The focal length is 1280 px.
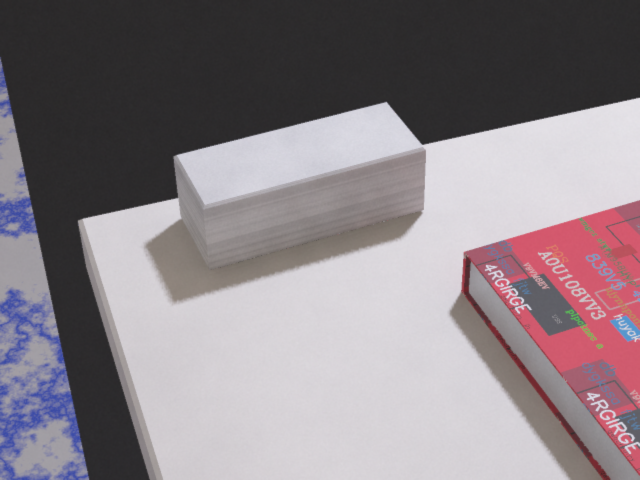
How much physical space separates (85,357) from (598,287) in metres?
0.529

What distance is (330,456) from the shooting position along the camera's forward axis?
0.442 metres

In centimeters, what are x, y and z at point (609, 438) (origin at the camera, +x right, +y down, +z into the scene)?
(9.6, 6.6, 42.4)

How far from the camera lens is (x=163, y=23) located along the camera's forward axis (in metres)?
0.778

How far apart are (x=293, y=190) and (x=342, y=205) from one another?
2.5cm

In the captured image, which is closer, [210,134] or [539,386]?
[539,386]

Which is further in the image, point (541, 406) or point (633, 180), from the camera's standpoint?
point (633, 180)

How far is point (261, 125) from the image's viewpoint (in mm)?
848

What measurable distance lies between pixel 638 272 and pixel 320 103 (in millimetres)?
405

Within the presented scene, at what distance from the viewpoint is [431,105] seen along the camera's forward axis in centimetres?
88.4

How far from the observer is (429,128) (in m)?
0.896

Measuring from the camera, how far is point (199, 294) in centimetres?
50.8

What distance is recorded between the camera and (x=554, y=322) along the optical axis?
0.460 meters

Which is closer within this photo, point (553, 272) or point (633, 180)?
point (553, 272)

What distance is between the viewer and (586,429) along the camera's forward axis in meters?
0.438

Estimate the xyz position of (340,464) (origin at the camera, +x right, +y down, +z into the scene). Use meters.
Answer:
(0.007, 0.077, 0.439)

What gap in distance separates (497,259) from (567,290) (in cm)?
3.0
